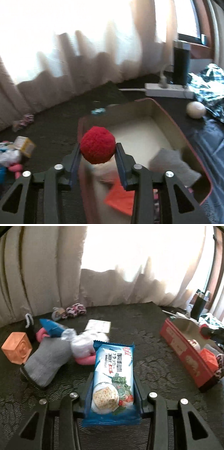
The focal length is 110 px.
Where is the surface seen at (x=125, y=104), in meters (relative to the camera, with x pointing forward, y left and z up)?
(0.250, -0.030, 0.017)

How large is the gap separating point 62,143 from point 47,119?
0.151 m

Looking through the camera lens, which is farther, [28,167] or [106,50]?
[106,50]

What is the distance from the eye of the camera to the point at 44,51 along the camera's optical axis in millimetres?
255

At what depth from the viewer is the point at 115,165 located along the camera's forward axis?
0.150 m

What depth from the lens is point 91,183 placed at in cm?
15.7

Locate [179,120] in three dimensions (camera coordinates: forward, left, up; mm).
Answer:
(257, -186, -20)

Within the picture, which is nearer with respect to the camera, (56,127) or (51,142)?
(51,142)

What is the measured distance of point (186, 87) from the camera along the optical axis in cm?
32.5

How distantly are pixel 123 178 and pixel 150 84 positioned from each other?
36.2 centimetres

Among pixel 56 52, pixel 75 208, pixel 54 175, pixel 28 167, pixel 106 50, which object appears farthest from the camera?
pixel 106 50

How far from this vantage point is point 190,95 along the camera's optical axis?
12.22 inches

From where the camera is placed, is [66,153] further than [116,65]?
No

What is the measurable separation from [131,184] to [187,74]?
422mm

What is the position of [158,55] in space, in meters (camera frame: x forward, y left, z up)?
(0.451, -0.231, 0.271)

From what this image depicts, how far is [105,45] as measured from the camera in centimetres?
33.9

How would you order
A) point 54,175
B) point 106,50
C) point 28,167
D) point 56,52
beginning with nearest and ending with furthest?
point 54,175
point 28,167
point 56,52
point 106,50

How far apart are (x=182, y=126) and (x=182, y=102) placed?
0.349ft

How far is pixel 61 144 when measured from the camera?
253 millimetres

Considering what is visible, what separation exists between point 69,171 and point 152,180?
6.1 centimetres

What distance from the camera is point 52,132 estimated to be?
0.294m

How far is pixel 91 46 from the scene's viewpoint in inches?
13.16

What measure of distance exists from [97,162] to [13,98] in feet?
1.456
